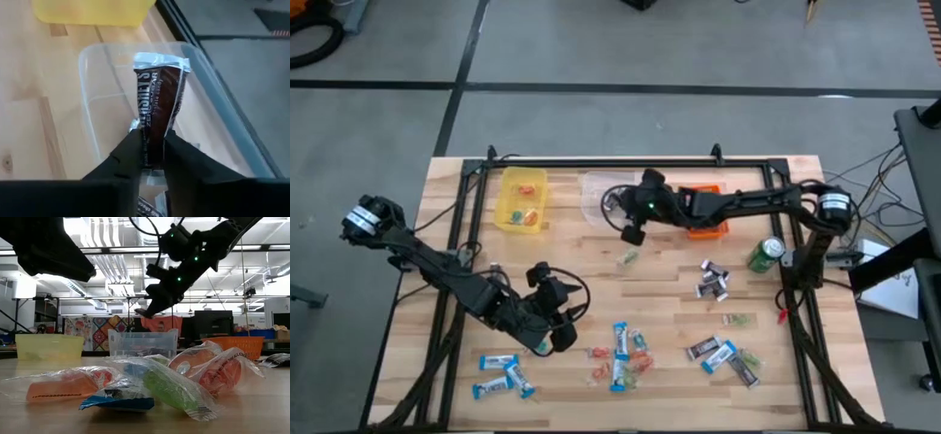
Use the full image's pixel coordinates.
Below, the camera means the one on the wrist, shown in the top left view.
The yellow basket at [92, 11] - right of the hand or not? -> no
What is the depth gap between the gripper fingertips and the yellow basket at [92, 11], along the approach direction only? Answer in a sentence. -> The yellow basket at [92, 11] lies ahead of the gripper tips, along the gripper axis, by 21.8cm.
